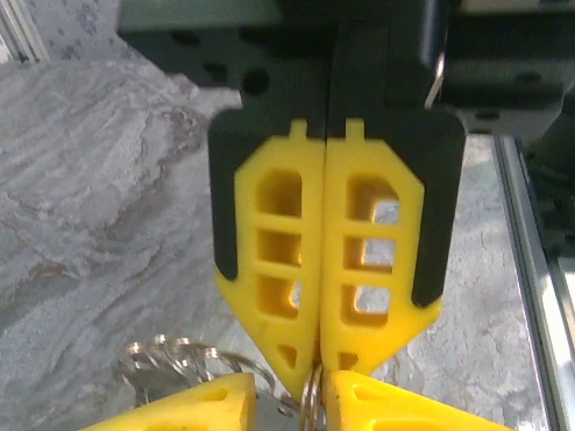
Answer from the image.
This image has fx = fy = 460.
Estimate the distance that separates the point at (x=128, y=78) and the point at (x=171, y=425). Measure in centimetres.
62.4 cm.
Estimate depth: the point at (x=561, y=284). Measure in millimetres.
309 mm.
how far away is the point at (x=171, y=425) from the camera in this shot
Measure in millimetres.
71 mm.
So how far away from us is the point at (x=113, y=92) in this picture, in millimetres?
590 mm.
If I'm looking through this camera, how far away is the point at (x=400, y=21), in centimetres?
8.5 cm.
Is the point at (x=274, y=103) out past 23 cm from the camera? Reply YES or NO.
NO.
